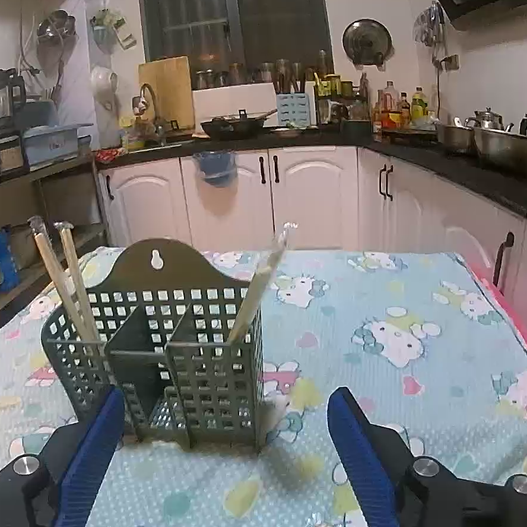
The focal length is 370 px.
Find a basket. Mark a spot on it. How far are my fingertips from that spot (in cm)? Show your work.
Where the fingertips would meet: pixel (229, 402), depth ≈ 12.9 cm
Basket: pixel (164, 309), depth ≈ 32.6 cm
Ahead = object depth − fingertip depth = 32.6 − 12.9 = 19.7 cm
Right of the fingertips ≈ -5.6 cm
Down from the fingertips ≈ -3.0 cm
Distance = √(ahead² + right² + down²) = √(19.7² + (-5.6)² + (-3.0)²) = 20.7 cm
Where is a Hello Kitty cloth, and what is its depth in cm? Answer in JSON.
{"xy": [422, 341], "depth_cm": 38.1}
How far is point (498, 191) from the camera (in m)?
0.44
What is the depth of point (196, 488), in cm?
25.4
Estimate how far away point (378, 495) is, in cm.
7.1
